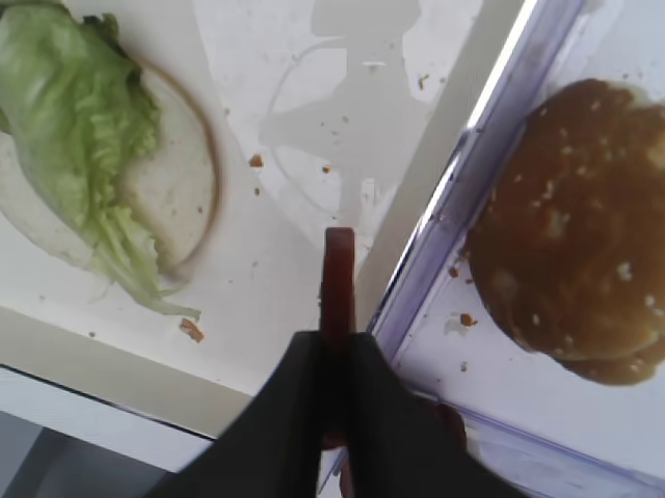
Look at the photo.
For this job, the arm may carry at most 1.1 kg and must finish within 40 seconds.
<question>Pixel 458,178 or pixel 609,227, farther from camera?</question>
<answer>Pixel 458,178.</answer>
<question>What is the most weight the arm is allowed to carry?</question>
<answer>1.1 kg</answer>
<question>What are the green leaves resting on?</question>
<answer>The green leaves are on a round, pale piece of food that looks like a bun half.</answer>
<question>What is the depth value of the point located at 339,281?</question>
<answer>12.2 cm.</answer>
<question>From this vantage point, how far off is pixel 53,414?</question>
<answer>26.9 cm.</answer>
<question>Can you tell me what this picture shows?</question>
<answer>A close view down past a dark gripper shows pale trays with crumbs, leafy greens on a round pale piece of food, and a shiny brown, bun-like item.</answer>
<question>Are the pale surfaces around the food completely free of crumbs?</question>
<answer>No, there are crumbs on them.</answer>
